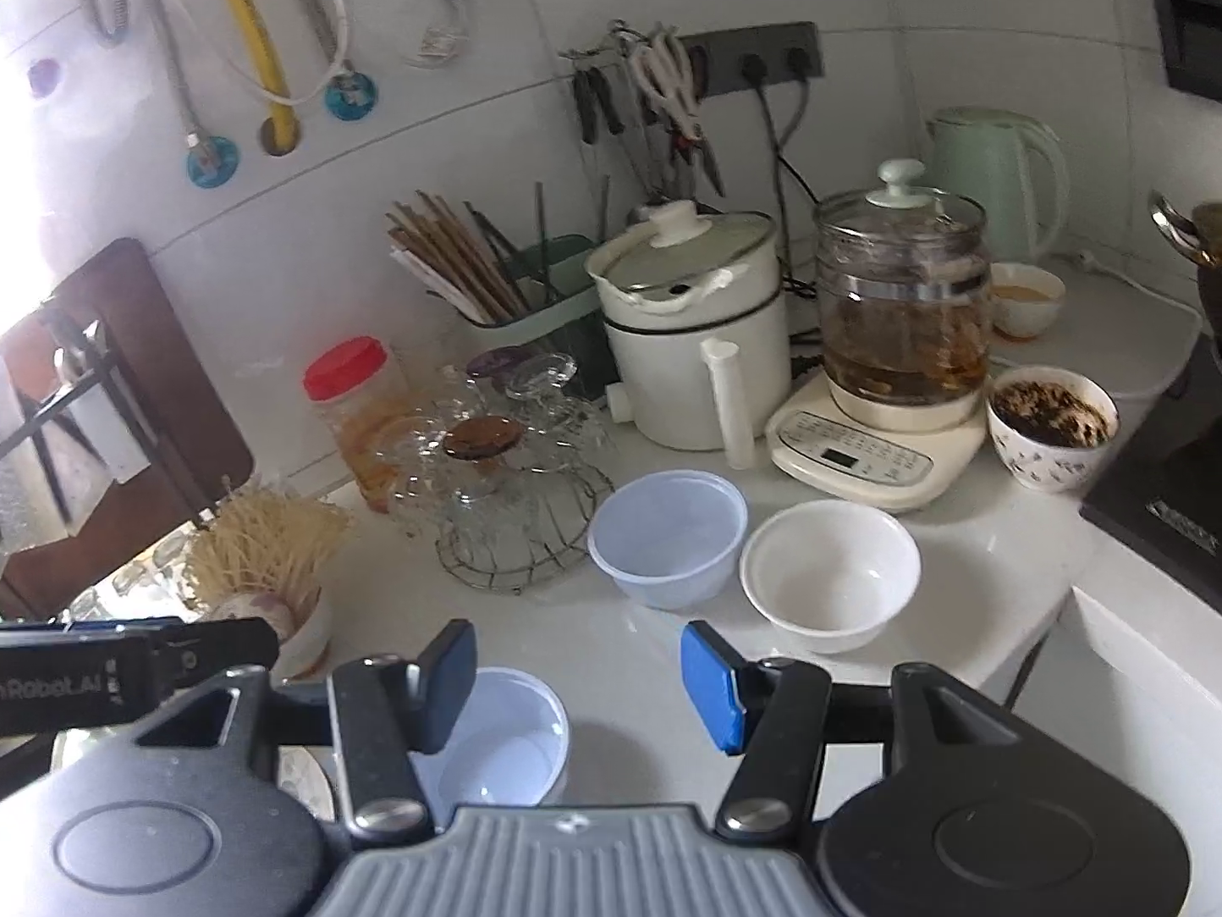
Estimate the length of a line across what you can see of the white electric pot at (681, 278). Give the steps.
Actual size ≈ 15.8 cm
Edges: (611, 346), (783, 303)
Size in the image = √((783 - 611)² + (346 - 303)²) = 177 px
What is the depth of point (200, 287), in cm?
54.5
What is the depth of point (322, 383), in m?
0.576
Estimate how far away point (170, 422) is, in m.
0.527
